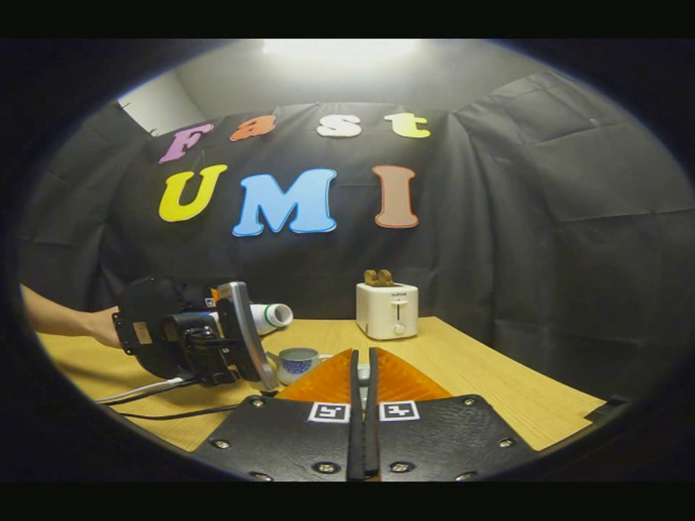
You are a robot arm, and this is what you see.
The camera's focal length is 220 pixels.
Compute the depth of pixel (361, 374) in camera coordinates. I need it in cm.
10.0

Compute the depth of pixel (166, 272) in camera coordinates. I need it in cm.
64.8

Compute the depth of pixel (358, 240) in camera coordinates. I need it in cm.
72.2

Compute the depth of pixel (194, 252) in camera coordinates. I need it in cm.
71.9

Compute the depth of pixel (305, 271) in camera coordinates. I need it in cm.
71.8

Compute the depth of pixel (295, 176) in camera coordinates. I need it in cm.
72.7

